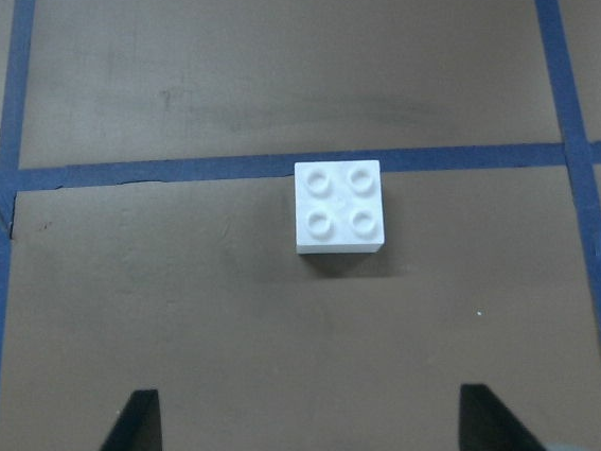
**Question:** please estimate depth for the block
Reply in plain English.
**Answer:** Roughly 18.2 cm from the viewpoint.

**Question:** The block, relative to the gripper: left side or right side? Reply in plain English.
**Answer:** Right, judging by the image.

